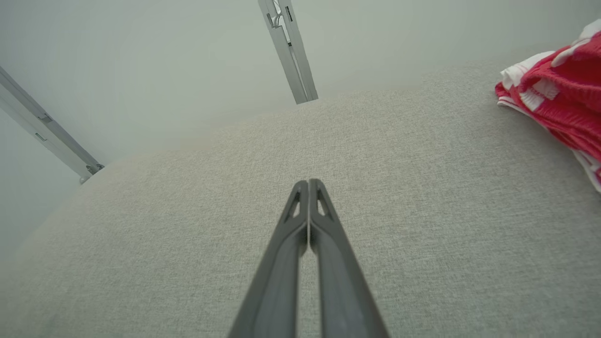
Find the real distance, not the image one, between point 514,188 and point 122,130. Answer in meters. It comes to 1.154 m.
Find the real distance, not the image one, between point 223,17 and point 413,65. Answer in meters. It comes to 0.539 m.
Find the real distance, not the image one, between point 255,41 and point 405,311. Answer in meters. It comes to 0.701 m.
